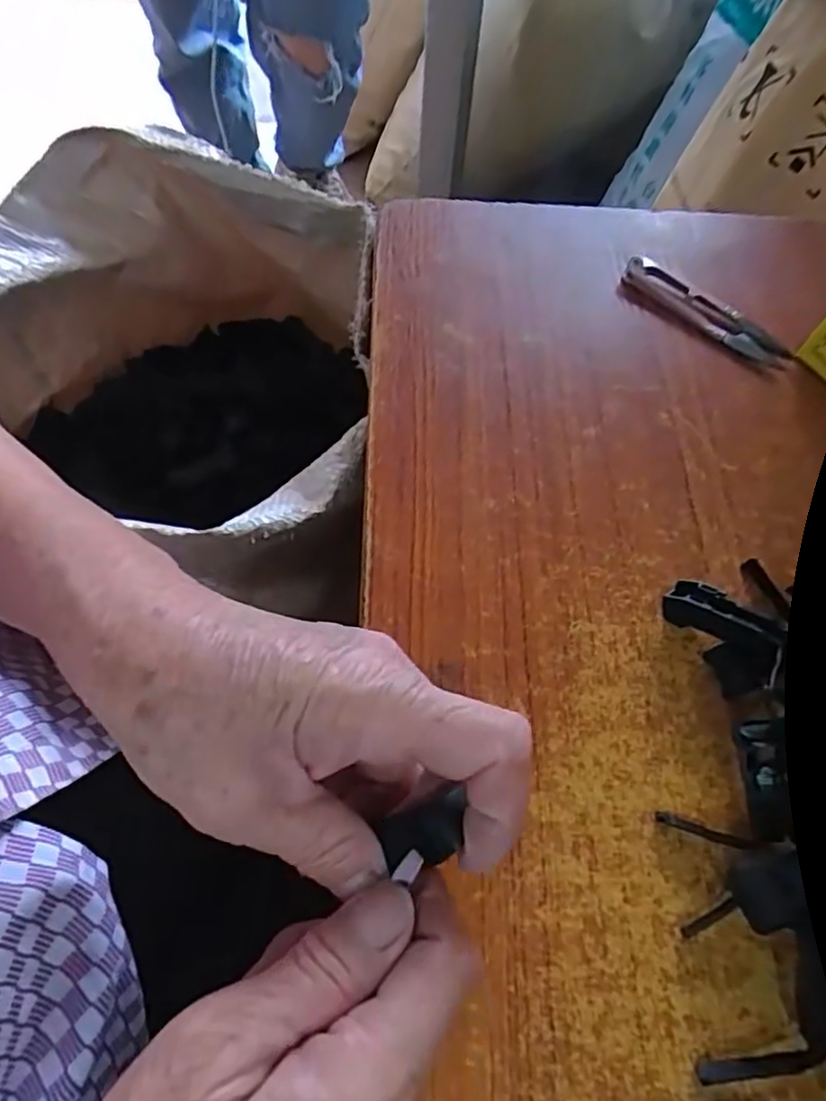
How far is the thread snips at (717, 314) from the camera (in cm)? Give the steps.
Edge pixels: (625, 265), (789, 362)
Physical span ≈ 10.7 cm
Span in the image = √((789 − 625)² + (362 − 265)²) = 191 px
Focal length ≈ 640 px
Distance = focal length × physical span / span in the image = 640 × 10.7 / 191 = 35.9 cm
